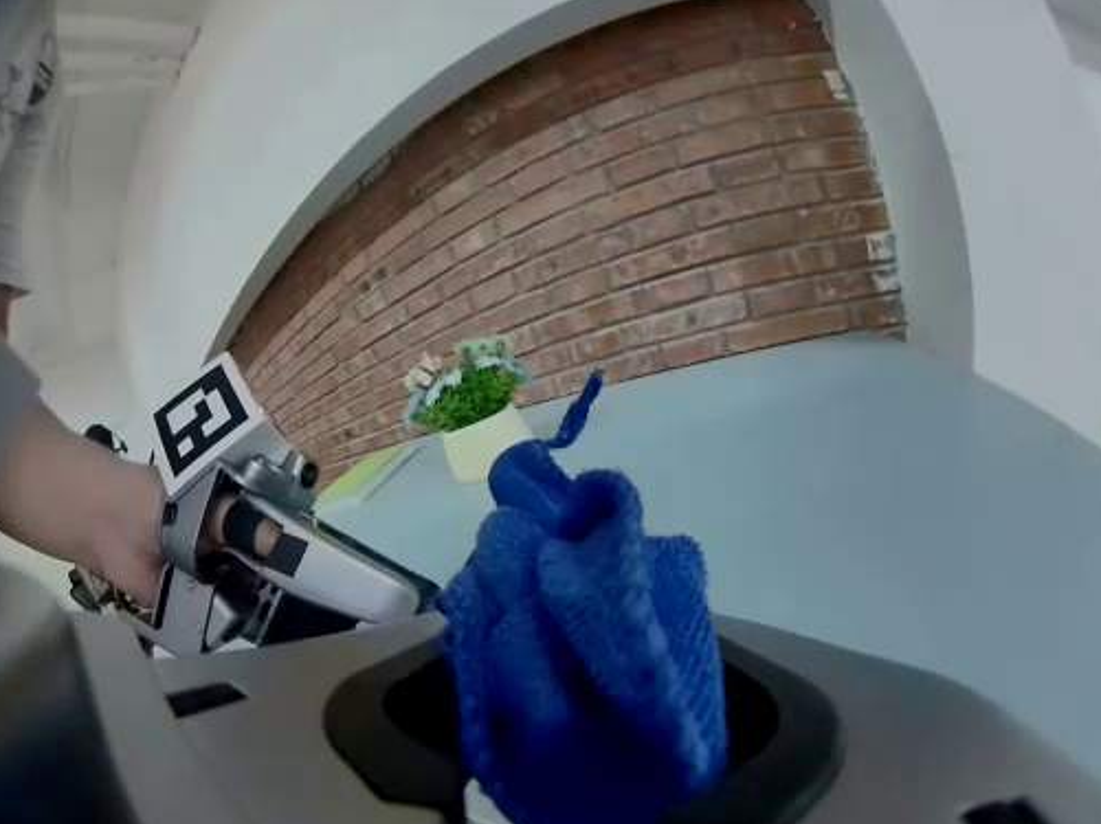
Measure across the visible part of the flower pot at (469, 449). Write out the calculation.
Physical size ≈ 11.7 cm
Edges: (450, 463), (528, 429)
Apparent size = √((528 - 450)² + (463 - 429)²) = 85 px
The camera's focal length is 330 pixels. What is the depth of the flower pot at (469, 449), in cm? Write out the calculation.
Distance = focal length · physical size / apparent size = 330 · 11.7 / 85 = 45.4 cm
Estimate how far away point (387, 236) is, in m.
0.66
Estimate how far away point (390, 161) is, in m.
0.57
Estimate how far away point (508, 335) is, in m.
0.70
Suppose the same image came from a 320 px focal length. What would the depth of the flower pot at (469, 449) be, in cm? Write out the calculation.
Distance = focal length · physical size / apparent size = 320 · 11.7 / 85 = 44.0 cm
